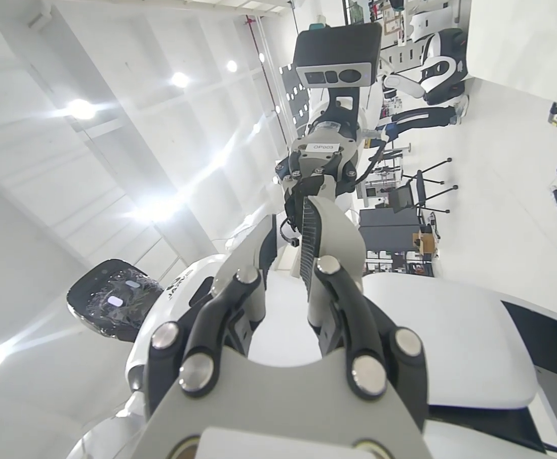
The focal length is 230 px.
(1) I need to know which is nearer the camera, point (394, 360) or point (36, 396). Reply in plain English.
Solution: Should be point (394, 360).
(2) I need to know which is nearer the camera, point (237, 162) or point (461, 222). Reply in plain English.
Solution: Should be point (461, 222).
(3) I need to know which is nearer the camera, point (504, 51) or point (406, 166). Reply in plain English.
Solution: Should be point (504, 51).
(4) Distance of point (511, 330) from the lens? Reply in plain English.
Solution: It's 0.26 metres away.
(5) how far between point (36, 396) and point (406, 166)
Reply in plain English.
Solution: 7.12 metres or so.
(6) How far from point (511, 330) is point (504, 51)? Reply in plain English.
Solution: Somewhere around 0.41 metres.
